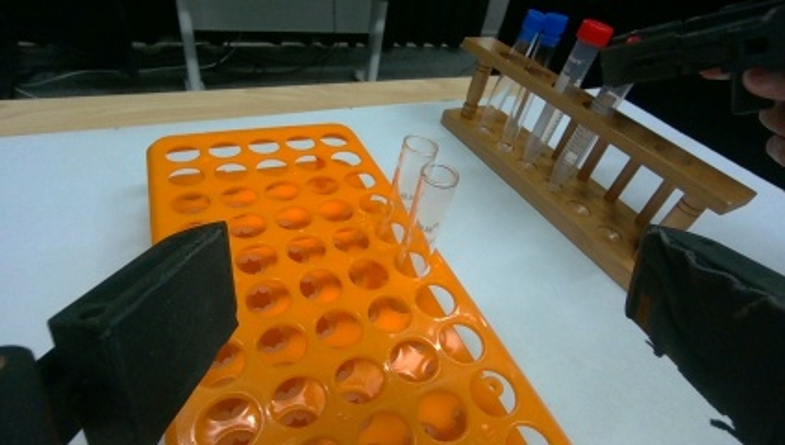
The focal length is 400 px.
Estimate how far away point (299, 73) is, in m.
1.872
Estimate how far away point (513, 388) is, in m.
0.153
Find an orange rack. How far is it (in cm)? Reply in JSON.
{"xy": [363, 358], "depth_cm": 15.3}
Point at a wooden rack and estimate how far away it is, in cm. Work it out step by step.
Position in the image: (584, 208)
Edges: (549, 219), (611, 115)
Size in the image = sqrt((611 - 549)**2 + (219 - 115)**2) = 121 px
Physical size ~ 8.6 cm
Distance from the camera = focal length * physical size / size in the image = 400 * 8.6 / 121 = 28.4 cm
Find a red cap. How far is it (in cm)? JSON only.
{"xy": [595, 32], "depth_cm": 26.9}
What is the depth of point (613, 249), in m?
0.282
